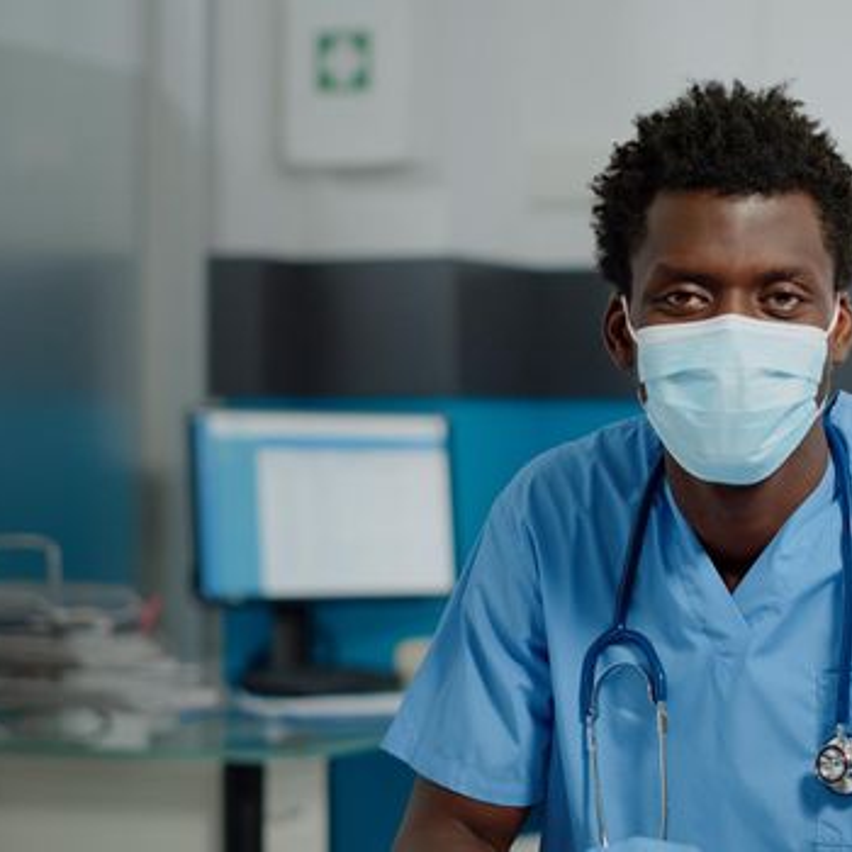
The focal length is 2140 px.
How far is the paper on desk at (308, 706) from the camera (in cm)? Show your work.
Edges: (234, 704), (401, 703)
True span: about 21.3 cm
Span in the image = sqrt((401 - 234)^2 + (704 - 703)^2) = 167 px
Distance from the camera = focal length * true span / span in the image = 2140 * 21.3 / 167 = 272.9 cm
